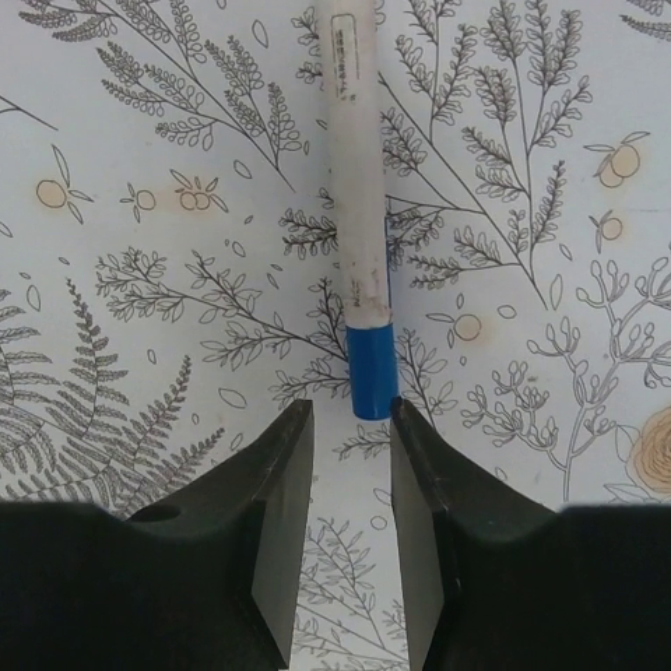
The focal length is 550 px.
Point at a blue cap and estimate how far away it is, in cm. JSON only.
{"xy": [372, 372], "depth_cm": 17.2}
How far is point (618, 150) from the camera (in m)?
0.165
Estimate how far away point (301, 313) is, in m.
0.177
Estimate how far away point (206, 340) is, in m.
0.178
